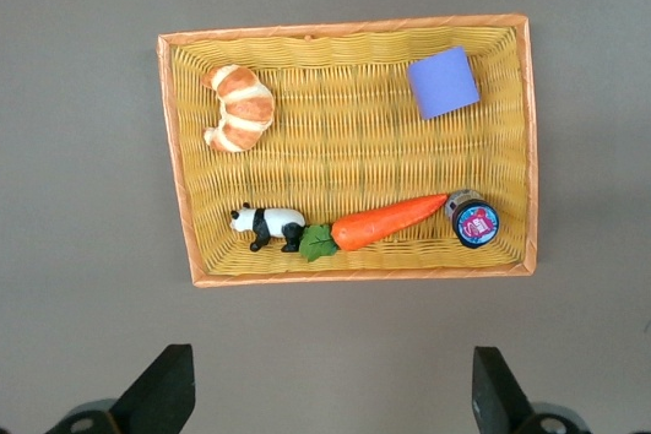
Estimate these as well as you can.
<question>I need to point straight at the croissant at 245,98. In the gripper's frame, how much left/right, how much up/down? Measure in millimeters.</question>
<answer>left: 120 mm, then up: 137 mm</answer>
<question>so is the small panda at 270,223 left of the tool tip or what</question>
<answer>yes</answer>
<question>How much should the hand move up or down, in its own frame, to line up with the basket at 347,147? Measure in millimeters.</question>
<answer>up: 83 mm</answer>
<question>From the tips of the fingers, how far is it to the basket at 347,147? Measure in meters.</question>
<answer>0.429 m</answer>
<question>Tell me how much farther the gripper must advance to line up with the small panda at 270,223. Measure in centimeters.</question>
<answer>40.1 cm</answer>
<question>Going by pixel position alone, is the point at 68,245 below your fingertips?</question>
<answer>no</answer>
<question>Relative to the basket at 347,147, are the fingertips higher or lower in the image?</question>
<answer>lower</answer>
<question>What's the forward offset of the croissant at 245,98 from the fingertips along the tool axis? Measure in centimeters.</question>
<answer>37.2 cm</answer>
